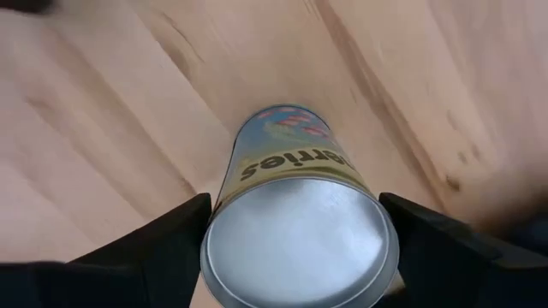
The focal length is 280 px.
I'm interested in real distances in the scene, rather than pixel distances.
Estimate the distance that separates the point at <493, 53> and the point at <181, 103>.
It comes to 7.1 inches.
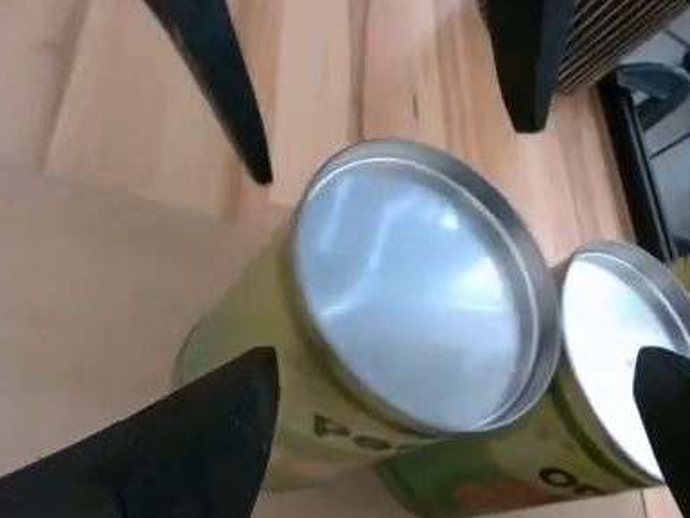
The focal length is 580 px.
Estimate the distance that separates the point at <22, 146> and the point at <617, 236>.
It comes to 14.5 inches.
